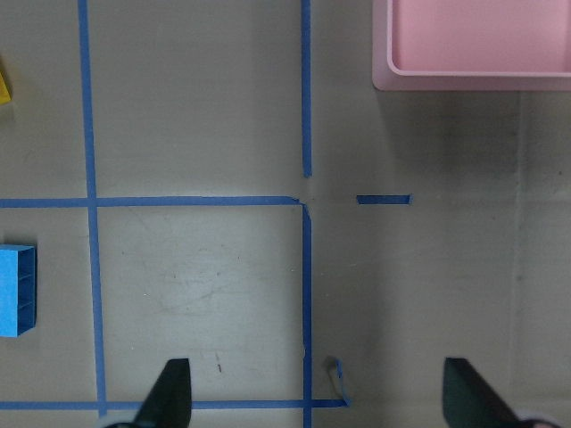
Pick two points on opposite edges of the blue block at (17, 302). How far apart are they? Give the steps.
True size ~ 9.8 cm
Edge pixels: (17, 245), (17, 335)
Apparent size = 335 - 245 = 90 px
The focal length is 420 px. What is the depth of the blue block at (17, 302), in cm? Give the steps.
Depth = focal length * true size / apparent size = 420 * 9.8 / 90 = 45.7 cm
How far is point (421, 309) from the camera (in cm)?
48.8
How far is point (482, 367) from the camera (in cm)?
49.9
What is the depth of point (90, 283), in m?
0.480
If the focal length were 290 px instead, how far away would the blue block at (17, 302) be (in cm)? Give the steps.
Depth = focal length * true size / apparent size = 290 * 9.8 / 90 = 31.6 cm
